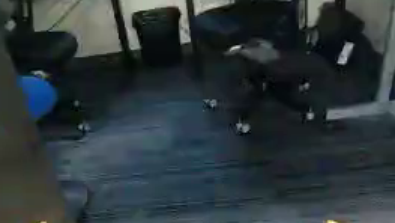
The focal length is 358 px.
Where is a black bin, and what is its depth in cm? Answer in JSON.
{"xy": [156, 35], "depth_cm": 274.2}
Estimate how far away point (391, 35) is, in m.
1.56
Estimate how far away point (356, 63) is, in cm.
239.9
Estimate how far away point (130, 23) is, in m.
2.94
